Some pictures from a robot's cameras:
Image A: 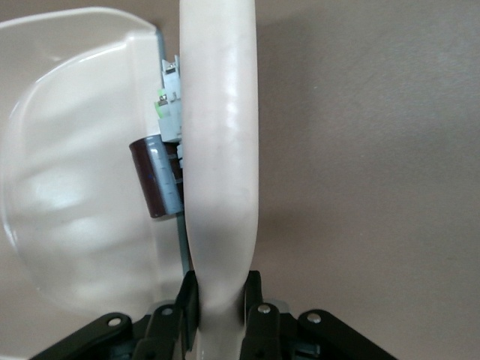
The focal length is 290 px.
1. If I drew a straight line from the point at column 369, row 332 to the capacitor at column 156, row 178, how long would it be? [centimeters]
approx. 17.0 cm
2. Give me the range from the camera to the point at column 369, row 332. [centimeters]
approx. 18.8 cm
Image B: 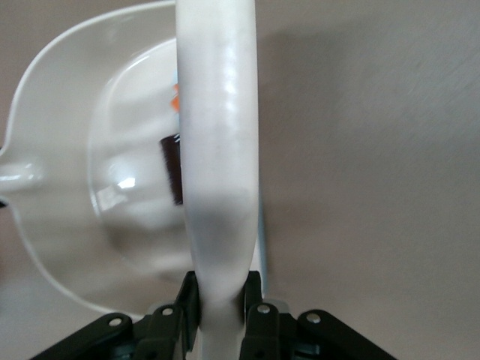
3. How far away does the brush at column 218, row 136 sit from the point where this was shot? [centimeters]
approx. 13.1 cm
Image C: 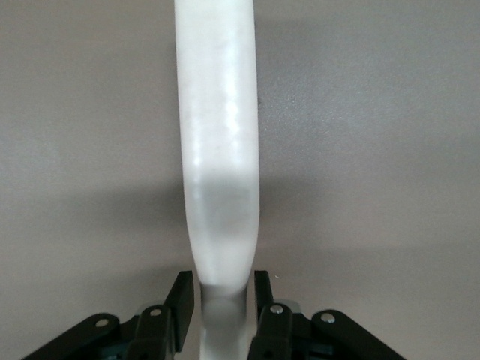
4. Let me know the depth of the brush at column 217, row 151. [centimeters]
approx. 13.0 cm
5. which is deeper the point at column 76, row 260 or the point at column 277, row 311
the point at column 76, row 260
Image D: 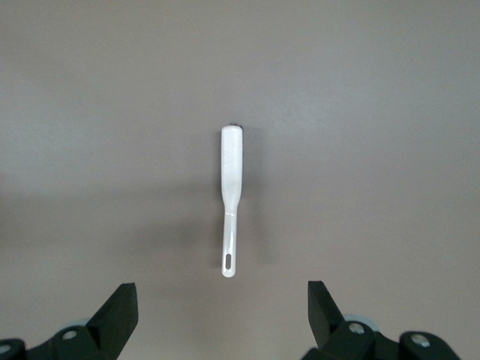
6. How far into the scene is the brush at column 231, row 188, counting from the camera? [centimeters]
approx. 53.7 cm
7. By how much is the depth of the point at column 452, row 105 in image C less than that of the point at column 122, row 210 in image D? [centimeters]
43.4 cm
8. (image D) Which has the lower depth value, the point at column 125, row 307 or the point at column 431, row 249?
the point at column 125, row 307
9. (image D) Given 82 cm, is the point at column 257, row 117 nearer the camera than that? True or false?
true
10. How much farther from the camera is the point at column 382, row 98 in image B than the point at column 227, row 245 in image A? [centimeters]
6.8 cm
